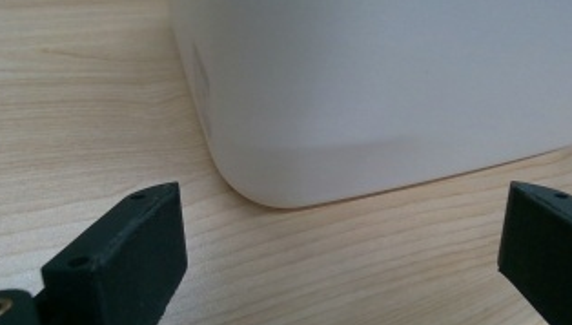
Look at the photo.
Q1. Tell me the distance from the viewpoint to point x=465, y=178.
A1. 21.7 cm

Q2. Compute the depth of point x=408, y=236 in camera coordinates.
A2. 18.8 cm

Q3. What's the depth to point x=500, y=139?
A3. 18.7 cm

Q4. Let me know the depth of point x=199, y=267.
A4. 16.3 cm

Q5. Estimate, in the real 3D scene, the distance from point x=199, y=267 to point x=500, y=139.
A5. 15.1 cm

Q6. Tell me the distance from the viewpoint to point x=40, y=249.
A6. 15.7 cm

Q7. I want to know how far point x=485, y=271 is from point x=40, y=249.
A7. 19.5 cm

Q8. how far away is point x=443, y=31 from the camera in this shot
A8. 11.6 cm

